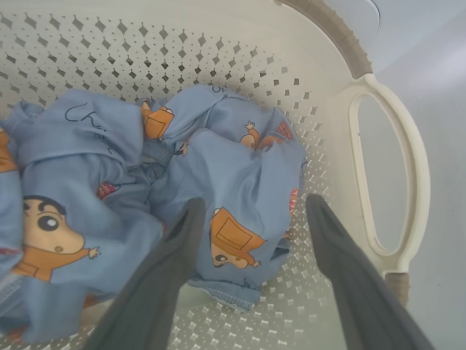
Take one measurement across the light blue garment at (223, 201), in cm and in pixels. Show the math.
Physical size ≈ 16.0 cm
Edges: (209, 292), (240, 97)
Size in pixels = √((240 - 209)² + (292 - 97)²) = 197 px
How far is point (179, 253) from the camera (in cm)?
7.9
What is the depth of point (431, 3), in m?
0.190
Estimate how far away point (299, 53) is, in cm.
17.3
